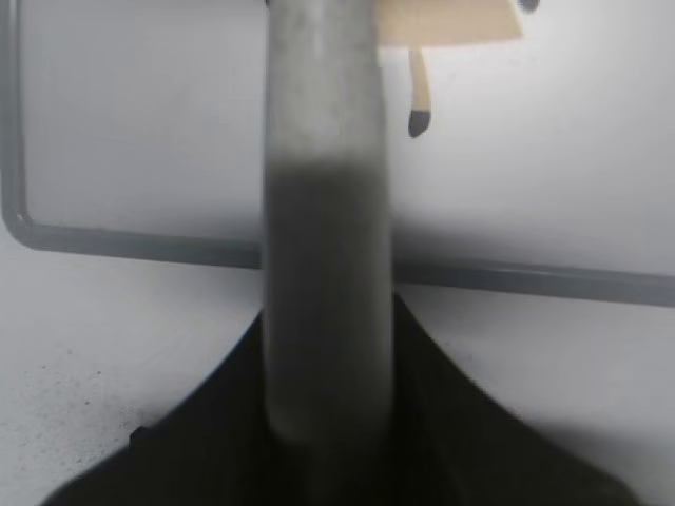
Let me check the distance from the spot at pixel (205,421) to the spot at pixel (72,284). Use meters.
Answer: 0.115
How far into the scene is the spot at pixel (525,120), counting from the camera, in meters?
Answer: 0.131
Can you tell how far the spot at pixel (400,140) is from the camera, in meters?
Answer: 0.137
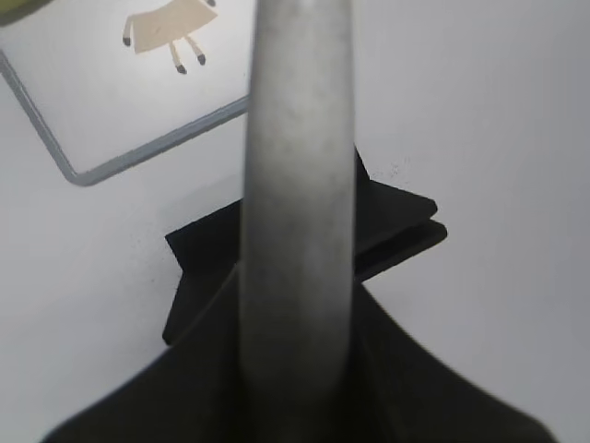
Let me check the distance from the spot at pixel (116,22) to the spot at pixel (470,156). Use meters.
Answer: 0.271
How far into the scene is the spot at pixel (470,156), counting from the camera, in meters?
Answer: 0.351
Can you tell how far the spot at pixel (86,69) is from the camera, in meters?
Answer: 0.303
